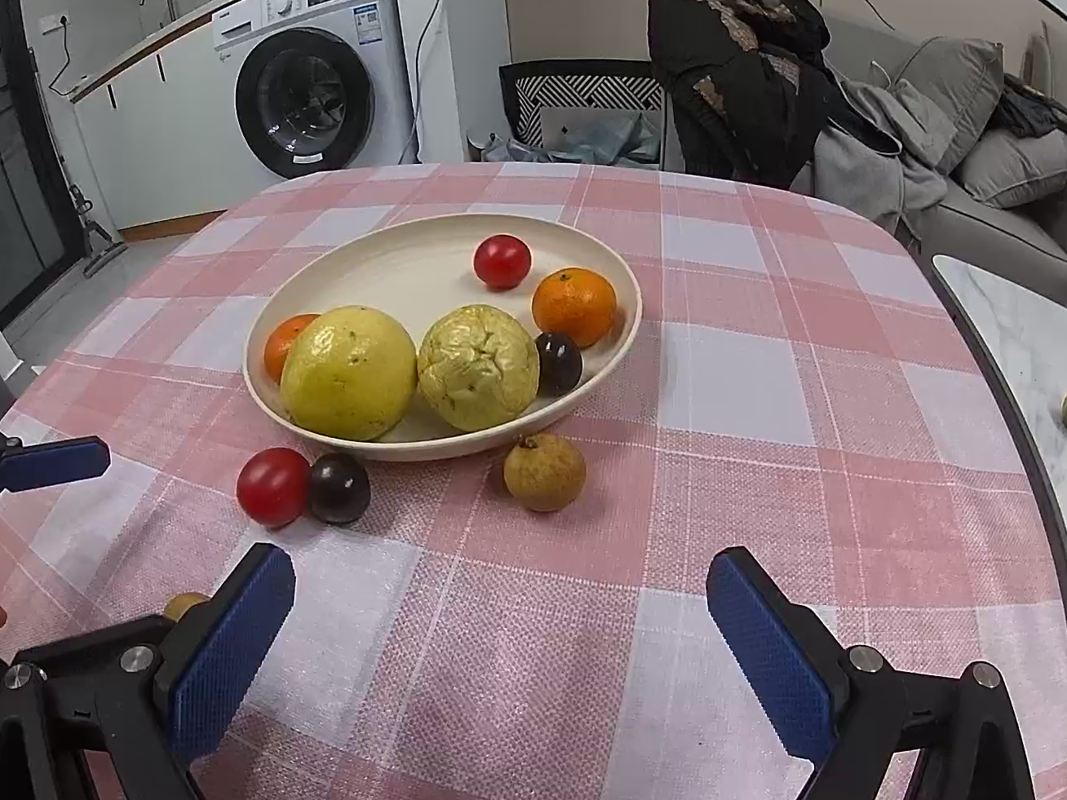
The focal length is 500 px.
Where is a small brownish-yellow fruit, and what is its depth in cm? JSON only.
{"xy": [542, 467], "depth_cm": 16.3}
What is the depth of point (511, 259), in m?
0.263
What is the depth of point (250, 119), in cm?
116.5
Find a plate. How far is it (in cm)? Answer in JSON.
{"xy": [411, 271], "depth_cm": 30.0}
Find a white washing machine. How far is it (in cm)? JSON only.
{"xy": [312, 51], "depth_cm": 99.8}
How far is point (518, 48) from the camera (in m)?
1.379
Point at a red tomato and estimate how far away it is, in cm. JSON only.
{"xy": [502, 261], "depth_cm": 26.3}
